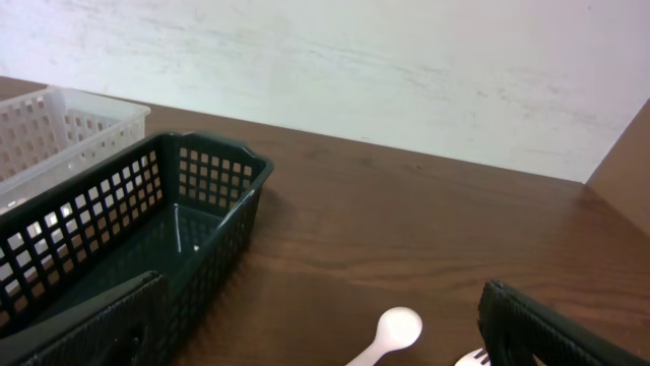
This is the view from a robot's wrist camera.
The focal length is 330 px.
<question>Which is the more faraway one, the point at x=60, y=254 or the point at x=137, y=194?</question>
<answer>the point at x=137, y=194</answer>
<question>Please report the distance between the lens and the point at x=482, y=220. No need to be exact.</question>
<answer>47 centimeters</answer>
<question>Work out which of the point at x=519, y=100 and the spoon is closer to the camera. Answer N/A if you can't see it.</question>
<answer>the spoon</answer>
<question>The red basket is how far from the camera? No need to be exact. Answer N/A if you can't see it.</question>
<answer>N/A</answer>
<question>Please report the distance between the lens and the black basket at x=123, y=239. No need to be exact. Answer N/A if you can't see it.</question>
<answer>31 centimeters</answer>
